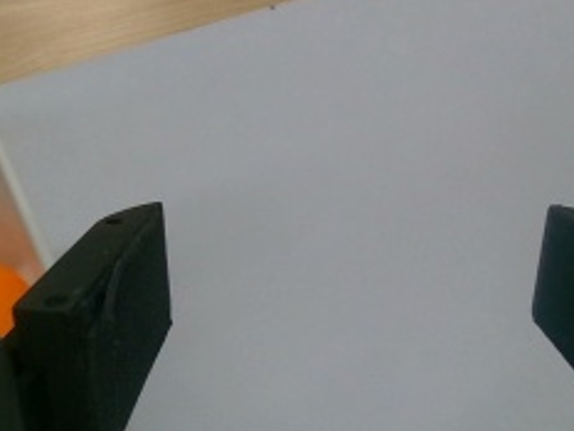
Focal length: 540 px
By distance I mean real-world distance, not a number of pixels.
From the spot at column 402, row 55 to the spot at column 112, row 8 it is 19.2 centimeters.
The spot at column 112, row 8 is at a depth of 35.3 centimeters.
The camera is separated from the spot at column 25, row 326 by 6.7 centimeters.
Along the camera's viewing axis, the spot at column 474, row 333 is 26.3 centimeters out.
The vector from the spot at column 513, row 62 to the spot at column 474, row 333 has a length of 20.8 centimeters.
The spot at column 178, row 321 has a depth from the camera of 24.2 centimeters.
